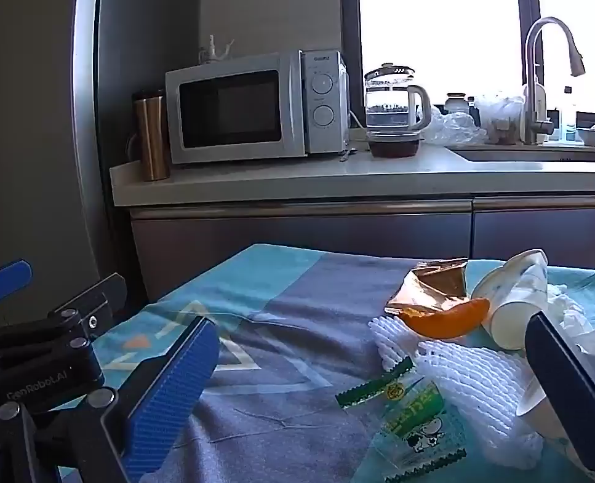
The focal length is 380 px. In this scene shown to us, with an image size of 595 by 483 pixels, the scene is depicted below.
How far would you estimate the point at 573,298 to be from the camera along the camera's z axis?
327 millimetres

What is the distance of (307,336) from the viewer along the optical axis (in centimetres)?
34.6

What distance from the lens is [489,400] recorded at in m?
0.19

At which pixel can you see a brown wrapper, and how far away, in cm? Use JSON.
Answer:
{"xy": [429, 280], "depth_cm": 40.2}

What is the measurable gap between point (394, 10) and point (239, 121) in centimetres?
76.4

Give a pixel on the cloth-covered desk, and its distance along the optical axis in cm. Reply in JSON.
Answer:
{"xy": [269, 440], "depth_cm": 23.4}

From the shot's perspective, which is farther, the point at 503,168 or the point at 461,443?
the point at 503,168

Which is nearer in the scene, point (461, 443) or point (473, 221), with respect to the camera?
point (461, 443)

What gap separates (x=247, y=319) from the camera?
37.6 cm

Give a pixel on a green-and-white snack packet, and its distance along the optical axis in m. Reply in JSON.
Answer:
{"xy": [420, 429], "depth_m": 0.210}

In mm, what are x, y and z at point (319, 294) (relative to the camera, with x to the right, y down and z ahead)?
(24, 60, 424)

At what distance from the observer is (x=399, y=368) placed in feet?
0.76

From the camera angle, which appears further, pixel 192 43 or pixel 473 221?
pixel 192 43

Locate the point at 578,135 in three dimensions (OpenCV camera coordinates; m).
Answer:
(0.965, -0.366, 1.009)

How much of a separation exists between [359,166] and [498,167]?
280 mm

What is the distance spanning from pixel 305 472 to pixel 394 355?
120 mm

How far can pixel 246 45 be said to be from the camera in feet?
3.74

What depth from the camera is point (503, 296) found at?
294 mm

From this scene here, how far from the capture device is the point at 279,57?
774 mm

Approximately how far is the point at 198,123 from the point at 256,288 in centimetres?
60.4

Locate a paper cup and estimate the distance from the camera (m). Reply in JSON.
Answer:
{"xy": [542, 415], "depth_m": 0.161}
